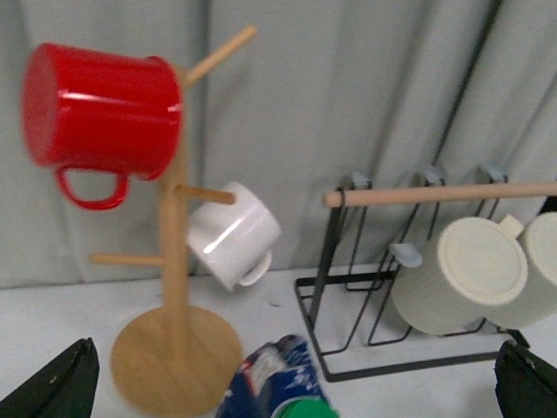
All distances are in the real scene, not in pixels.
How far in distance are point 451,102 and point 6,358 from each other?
19.12 inches

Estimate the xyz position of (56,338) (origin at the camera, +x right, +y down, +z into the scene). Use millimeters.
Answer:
(-220, 128, 461)

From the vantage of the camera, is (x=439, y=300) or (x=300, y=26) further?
(x=439, y=300)

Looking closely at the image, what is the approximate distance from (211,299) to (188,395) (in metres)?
0.129

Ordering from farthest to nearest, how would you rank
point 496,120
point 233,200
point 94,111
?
1. point 496,120
2. point 233,200
3. point 94,111

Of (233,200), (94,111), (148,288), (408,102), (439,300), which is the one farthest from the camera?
(148,288)

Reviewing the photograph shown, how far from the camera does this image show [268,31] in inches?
13.88

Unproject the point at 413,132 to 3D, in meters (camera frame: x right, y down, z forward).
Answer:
(0.123, -0.070, 0.461)

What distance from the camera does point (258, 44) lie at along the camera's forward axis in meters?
0.356

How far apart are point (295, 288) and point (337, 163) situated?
156mm

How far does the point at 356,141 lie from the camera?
46.5cm

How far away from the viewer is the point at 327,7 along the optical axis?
35.9 centimetres

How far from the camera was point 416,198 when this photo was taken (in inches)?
16.70

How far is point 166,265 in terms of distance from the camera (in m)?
0.364

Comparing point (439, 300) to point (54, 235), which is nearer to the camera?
point (439, 300)

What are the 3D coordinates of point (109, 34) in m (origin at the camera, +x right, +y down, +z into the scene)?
(-0.115, -0.118, 0.330)

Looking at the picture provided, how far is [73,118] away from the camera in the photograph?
0.239m

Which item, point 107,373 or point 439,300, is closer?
point 439,300

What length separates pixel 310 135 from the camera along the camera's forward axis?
430 millimetres

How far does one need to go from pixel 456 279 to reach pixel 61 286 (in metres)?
0.398

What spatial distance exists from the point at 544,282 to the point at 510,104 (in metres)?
0.168

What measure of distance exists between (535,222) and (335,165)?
17.8 centimetres

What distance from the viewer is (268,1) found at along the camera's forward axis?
34.0cm
